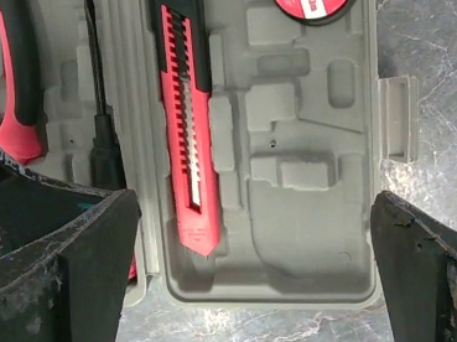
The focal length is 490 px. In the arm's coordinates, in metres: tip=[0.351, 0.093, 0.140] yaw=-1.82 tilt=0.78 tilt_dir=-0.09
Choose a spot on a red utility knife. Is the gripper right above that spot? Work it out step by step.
Red utility knife: pixel (180, 26)
Going straight down, the gripper lands at: (285, 155)
Error right in the image ≈ -0.053 m
Error up in the image ≈ 0.067 m
Image right, in the arm's axes = (cos(yaw), sin(yaw)) = (cos(-1.82), sin(-1.82)) = (-0.247, -0.969)
Image up, in the arm's axes = (-sin(yaw), cos(yaw)) = (0.969, -0.247)
Move = error right × image right + error up × image up = -0.053 × (-0.247, -0.969) + 0.067 × (0.969, -0.247) = (0.078, 0.035) m
Target = tip + move = (0.351, 0.093) + (0.078, 0.035) = (0.429, 0.128) m
Distance to move = √(0.078² + 0.035²) = 0.085 m
Lined up (within 0.02 m)? 0.085 ≥ 0.02, so no
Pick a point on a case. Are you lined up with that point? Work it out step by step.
Case: pixel (306, 122)
Going straight down, the gripper lands at: (285, 155)
Error right in the image ≈ 0.011 m
Error up in the image ≈ 0.017 m
Image right, in the arm's axes = (cos(yaw), sin(yaw)) = (cos(-1.82), sin(-1.82)) = (-0.247, -0.969)
Image up, in the arm's axes = (-sin(yaw), cos(yaw)) = (0.969, -0.247)
Move = error right × image right + error up × image up = 0.011 × (-0.247, -0.969) + 0.017 × (0.969, -0.247) = (0.014, -0.015) m
Target = tip + move = (0.351, 0.093) + (0.014, -0.015) = (0.365, 0.078) m
Distance to move = √(0.014² + (-0.015)²) = 0.021 m
Lined up (within 0.02 m)? 0.021 ≥ 0.02, so no
